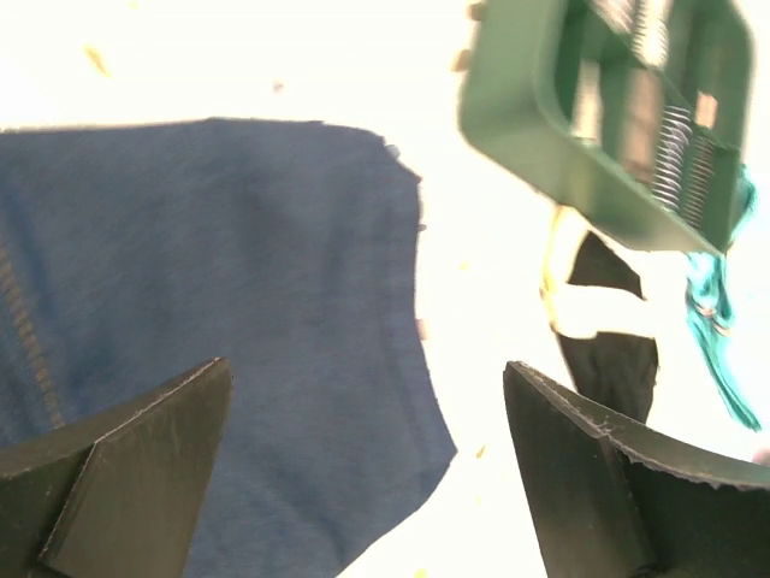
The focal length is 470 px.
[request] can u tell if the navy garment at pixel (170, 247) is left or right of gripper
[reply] Horizontally, the navy garment at pixel (170, 247) is offset from the gripper to the left.
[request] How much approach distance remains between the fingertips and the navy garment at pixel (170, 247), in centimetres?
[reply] Depth-wise, along the approach, the navy garment at pixel (170, 247) lies in front of the fingers by 8.3 cm.
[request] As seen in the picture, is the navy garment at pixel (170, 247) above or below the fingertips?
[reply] The navy garment at pixel (170, 247) appears above the fingertips in the picture.
